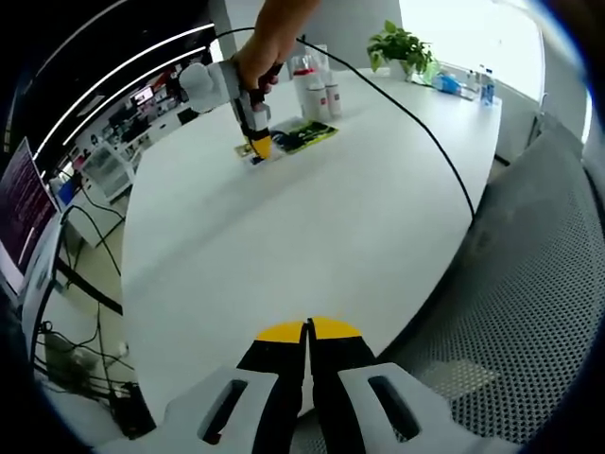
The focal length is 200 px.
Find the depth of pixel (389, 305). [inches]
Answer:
5.8 inches.
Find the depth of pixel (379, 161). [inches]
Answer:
11.0 inches.
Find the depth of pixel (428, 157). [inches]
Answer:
10.7 inches.
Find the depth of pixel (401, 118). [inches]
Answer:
15.2 inches.
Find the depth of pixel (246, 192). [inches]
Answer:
11.0 inches.
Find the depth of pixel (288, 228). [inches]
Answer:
8.7 inches.
